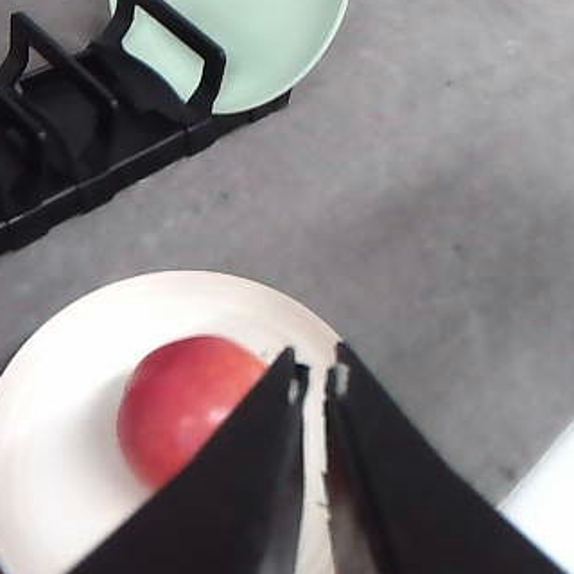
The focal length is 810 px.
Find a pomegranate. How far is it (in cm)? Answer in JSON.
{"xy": [182, 402], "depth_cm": 37.9}
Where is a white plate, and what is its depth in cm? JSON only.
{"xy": [61, 417], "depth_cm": 42.1}
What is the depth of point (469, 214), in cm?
60.5
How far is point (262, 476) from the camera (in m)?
0.086
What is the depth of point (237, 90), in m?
0.576
